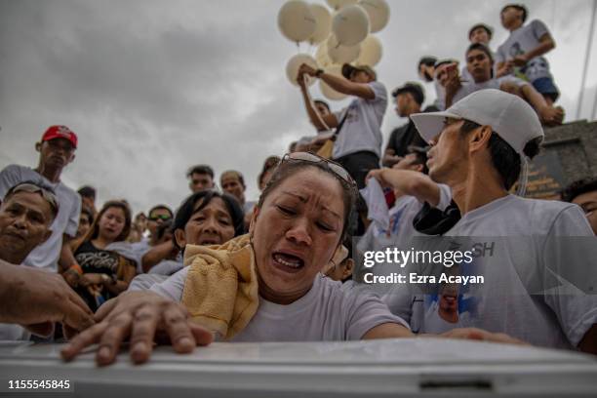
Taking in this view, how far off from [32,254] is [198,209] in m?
1.67

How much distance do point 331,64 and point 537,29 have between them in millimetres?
2736

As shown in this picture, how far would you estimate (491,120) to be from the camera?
1.75 m

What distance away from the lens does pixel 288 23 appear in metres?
4.68

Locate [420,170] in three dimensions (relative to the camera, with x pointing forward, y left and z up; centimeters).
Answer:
(270, -91, 21)

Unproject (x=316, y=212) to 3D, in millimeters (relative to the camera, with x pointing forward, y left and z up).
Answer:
(1281, -64, -46)

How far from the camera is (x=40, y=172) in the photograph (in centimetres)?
352

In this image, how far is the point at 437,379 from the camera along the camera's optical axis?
17.7 inches

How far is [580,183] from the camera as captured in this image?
2391 mm

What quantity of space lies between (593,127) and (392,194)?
3.39 m

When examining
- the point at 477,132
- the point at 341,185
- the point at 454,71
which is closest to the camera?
the point at 341,185

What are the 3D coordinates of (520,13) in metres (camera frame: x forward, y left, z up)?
(5.00, -3.05, 2.56)

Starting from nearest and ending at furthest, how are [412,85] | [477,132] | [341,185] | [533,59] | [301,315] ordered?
[301,315]
[341,185]
[477,132]
[412,85]
[533,59]

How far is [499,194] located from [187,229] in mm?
1886

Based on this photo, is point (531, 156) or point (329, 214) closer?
point (329, 214)

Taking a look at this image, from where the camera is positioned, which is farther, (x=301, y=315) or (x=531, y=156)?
(x=531, y=156)

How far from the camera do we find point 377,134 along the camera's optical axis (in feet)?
12.9

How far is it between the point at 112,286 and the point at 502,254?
124 inches

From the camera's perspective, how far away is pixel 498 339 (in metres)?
0.74

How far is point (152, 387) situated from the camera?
0.50 metres

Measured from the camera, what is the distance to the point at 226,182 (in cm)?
490

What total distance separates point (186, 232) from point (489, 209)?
1849mm

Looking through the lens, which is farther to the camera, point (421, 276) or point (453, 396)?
point (421, 276)
